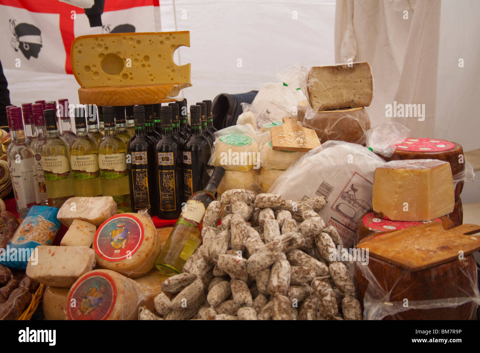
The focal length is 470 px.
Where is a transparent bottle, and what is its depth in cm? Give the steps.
Location: (21, 166)
Edge pixels: (14, 106), (25, 215)
Apparent size = sqrt((25 - 14)^2 + (215 - 106)^2) = 110 px
Real size ≈ 30.3 cm
Depth = focal length * real size / apparent size = 470 * 30.3 / 110 = 129.5 cm
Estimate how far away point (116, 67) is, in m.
1.46
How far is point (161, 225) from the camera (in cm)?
128.8
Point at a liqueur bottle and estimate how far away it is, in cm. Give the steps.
Location: (168, 168)
Edge pixels: (166, 107), (169, 218)
Apparent size = sqrt((169 - 166)^2 + (218 - 107)^2) = 111 px
Real size ≈ 29.6 cm
Depth = focal length * real size / apparent size = 470 * 29.6 / 111 = 125.3 cm
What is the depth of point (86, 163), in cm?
126.0
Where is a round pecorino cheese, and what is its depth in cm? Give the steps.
Location: (433, 153)
Edge pixels: (396, 144), (465, 164)
Apparent size = sqrt((465 - 396)^2 + (164 - 144)^2) = 72 px
Real size ≈ 18.0 cm
Depth = focal length * real size / apparent size = 470 * 18.0 / 72 = 117.5 cm
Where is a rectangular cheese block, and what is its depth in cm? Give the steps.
Location: (412, 190)
Edge pixels: (372, 193), (453, 186)
Apparent size = sqrt((453 - 372)^2 + (193 - 186)^2) = 81 px
Real size ≈ 18.2 cm
Depth = focal length * real size / apparent size = 470 * 18.2 / 81 = 105.6 cm
